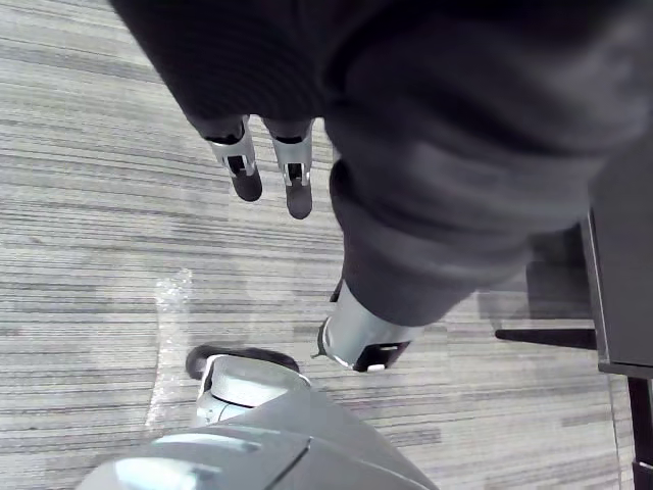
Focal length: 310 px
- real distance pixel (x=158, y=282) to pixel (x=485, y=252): 22.6 inches
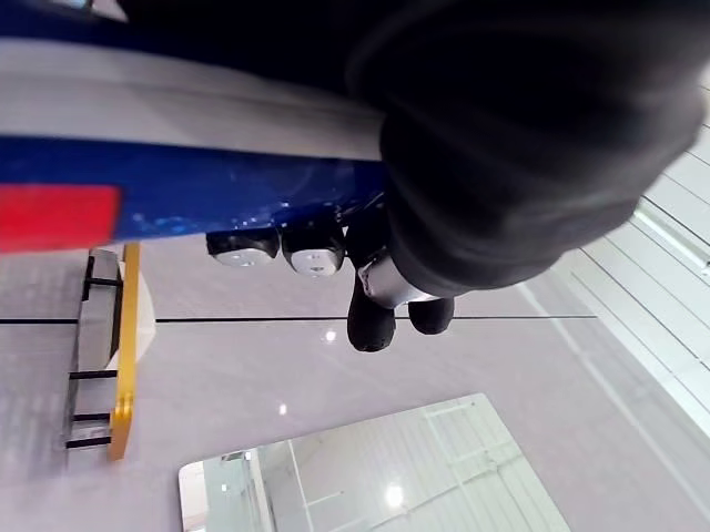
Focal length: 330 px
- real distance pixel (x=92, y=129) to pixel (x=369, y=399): 20.7 inches
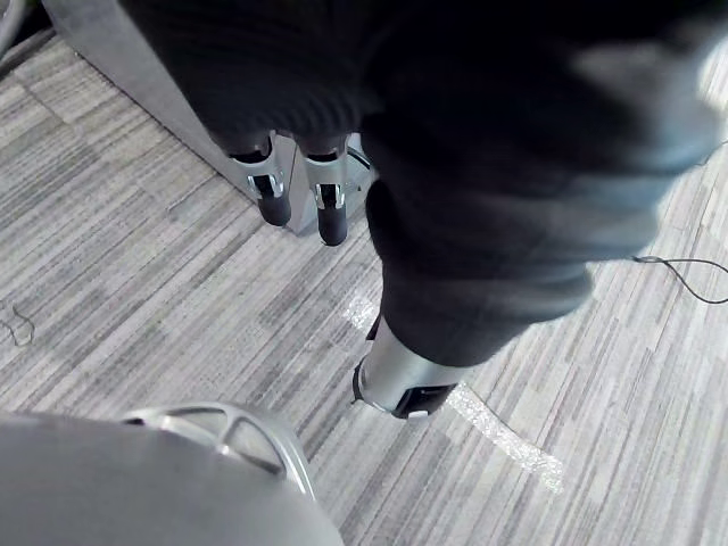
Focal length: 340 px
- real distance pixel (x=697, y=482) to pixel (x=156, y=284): 49.6 inches
